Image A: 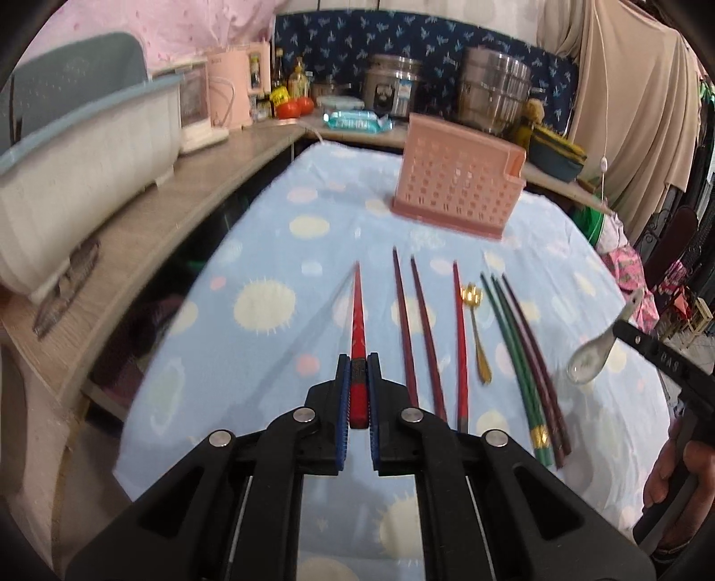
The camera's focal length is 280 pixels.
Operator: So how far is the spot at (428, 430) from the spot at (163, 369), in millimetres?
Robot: 237 mm
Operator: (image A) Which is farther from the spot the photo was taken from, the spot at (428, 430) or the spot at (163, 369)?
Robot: the spot at (163, 369)
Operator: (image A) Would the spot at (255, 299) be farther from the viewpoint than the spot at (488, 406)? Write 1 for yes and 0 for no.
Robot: 1
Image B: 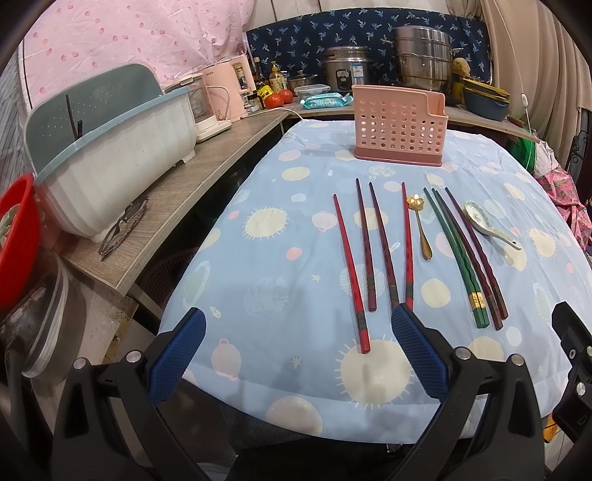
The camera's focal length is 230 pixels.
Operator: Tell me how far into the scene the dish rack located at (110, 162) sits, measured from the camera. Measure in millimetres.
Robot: 265 mm
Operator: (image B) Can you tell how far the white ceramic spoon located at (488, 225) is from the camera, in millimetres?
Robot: 243 mm
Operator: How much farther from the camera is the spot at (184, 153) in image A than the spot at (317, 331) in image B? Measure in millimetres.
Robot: 241 mm
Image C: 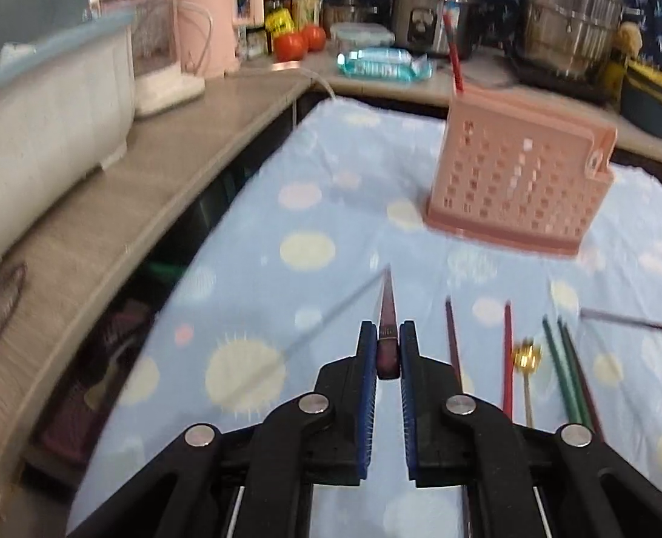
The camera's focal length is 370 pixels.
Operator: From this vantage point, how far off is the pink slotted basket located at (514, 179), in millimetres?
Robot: 320 mm
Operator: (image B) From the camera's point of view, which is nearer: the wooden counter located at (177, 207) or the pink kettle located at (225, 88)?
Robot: the wooden counter
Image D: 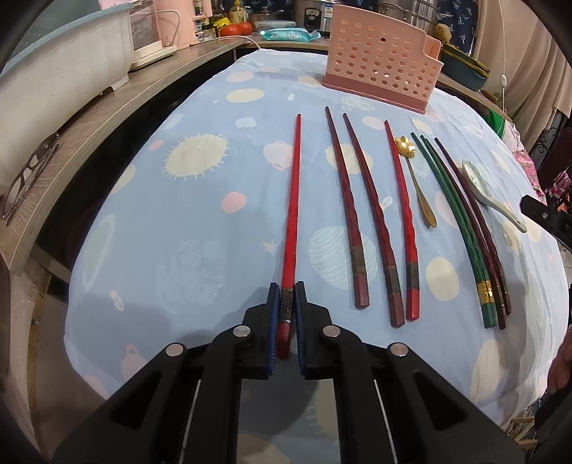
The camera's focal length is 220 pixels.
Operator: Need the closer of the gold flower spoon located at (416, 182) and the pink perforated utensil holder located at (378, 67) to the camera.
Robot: the gold flower spoon
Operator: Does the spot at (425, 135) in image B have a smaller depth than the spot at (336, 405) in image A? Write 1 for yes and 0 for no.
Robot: 0
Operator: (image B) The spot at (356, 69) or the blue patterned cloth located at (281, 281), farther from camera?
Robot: the spot at (356, 69)
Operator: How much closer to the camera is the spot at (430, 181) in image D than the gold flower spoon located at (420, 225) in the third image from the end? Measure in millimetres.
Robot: 86 mm
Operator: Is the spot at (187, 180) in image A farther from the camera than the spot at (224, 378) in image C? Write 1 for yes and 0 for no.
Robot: 1
